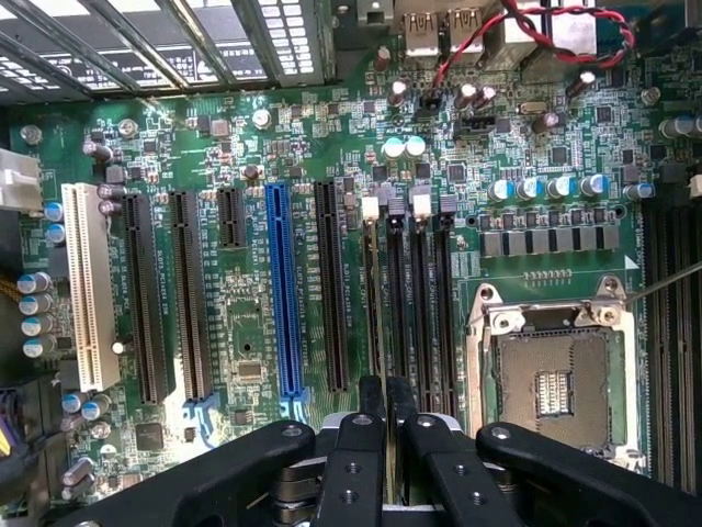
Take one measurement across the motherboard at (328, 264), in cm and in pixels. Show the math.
Physical size: about 26.5 cm
Edge pixels: (51, 278), (644, 249)
Apparent size = sqrt((644 - 51)^2 + (278 - 249)^2) = 594 px
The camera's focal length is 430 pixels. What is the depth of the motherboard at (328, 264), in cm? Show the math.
Depth = focal length * physical size / apparent size = 430 * 26.5 / 594 = 19.2 cm
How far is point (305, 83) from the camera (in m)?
0.187
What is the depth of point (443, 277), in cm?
18.9
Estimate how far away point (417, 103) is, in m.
0.189
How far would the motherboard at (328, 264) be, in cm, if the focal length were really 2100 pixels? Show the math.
Depth = focal length * physical size / apparent size = 2100 * 26.5 / 594 = 93.7 cm
